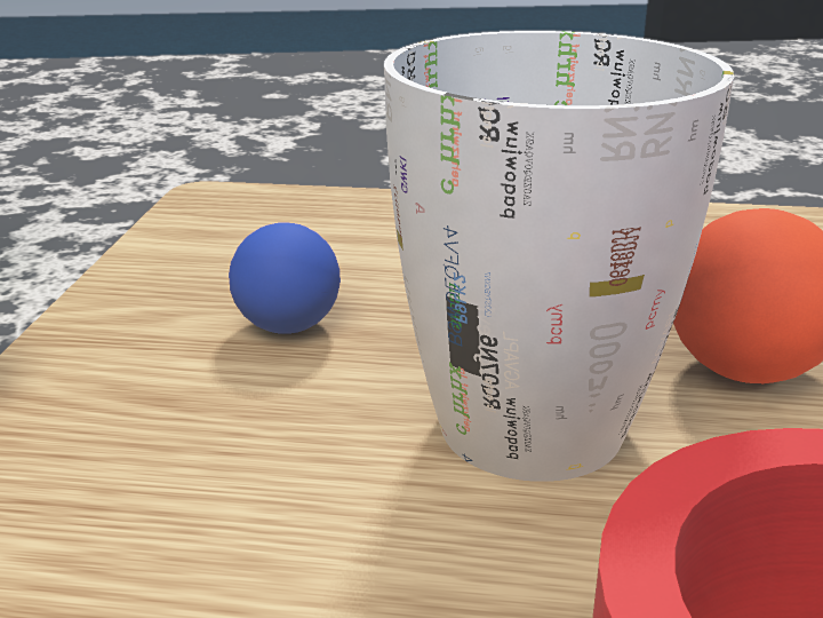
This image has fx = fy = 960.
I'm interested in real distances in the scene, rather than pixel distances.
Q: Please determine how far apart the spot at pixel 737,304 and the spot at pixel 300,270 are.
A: 14.2 centimetres.
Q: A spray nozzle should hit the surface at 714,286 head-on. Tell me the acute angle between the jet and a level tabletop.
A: 25°.
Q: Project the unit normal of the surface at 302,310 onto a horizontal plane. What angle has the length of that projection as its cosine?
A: 13°.
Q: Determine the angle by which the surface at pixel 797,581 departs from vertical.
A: 0°.
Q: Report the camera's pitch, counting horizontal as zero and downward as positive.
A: 27°.
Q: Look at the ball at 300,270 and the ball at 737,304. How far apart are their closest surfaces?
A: 11.4 centimetres.
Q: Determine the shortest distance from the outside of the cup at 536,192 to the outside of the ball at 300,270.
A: 5.1 centimetres.
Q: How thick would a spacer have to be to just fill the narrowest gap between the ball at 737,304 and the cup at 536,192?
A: 1.9 centimetres.
